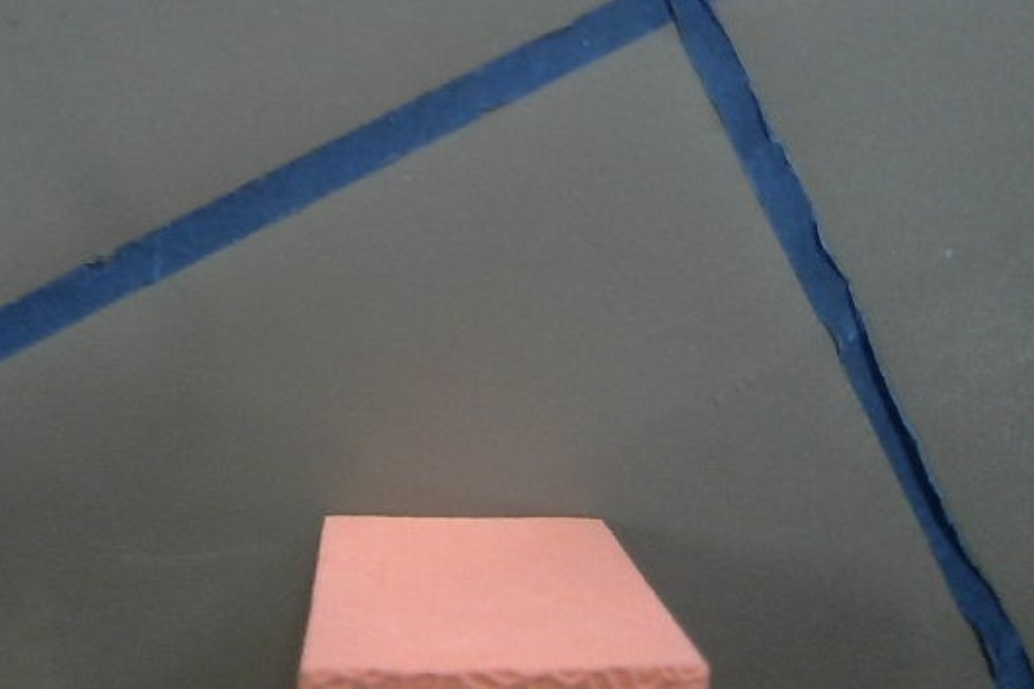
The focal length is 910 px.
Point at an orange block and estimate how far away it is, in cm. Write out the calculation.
Pixel: (437, 602)
Edge pixels: (313, 603), (660, 603)
Size in the image = 660 - 313 = 347 px
Physical size ≈ 5.9 cm
Depth = focal length × physical size / size in the image = 910 × 5.9 / 347 = 15.5 cm
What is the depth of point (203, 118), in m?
0.192
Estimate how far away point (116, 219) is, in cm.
19.1
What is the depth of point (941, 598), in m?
0.202
